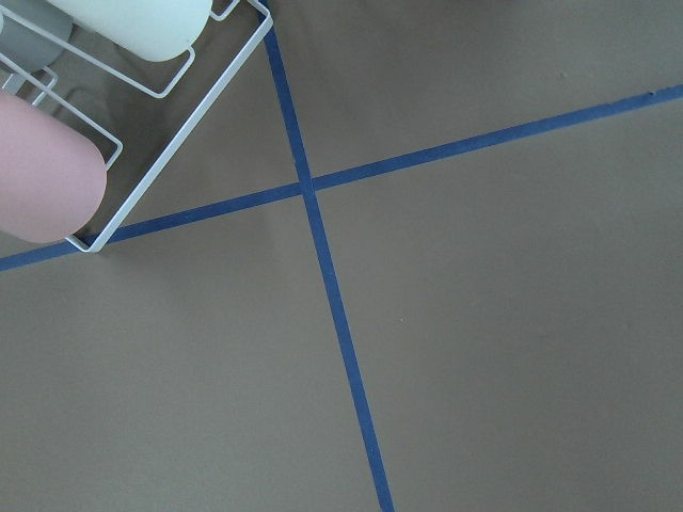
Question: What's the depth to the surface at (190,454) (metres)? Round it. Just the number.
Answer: 0.38

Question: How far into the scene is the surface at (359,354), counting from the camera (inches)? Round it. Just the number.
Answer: 15

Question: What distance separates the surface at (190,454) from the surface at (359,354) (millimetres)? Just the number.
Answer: 152

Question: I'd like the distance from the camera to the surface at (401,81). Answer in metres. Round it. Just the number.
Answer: 0.38

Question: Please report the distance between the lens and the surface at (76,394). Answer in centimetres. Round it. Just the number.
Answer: 39

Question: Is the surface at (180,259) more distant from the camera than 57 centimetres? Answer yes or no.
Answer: No.

